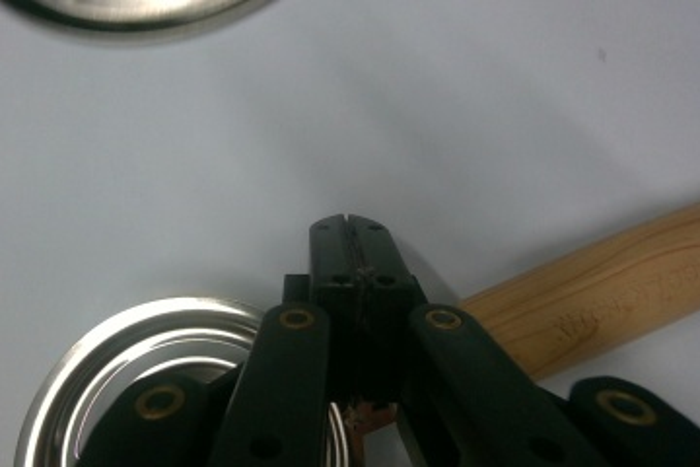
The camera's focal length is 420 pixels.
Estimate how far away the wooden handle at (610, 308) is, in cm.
8.2
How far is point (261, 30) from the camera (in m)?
0.134
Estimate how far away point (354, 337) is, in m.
0.078
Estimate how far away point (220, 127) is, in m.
0.126
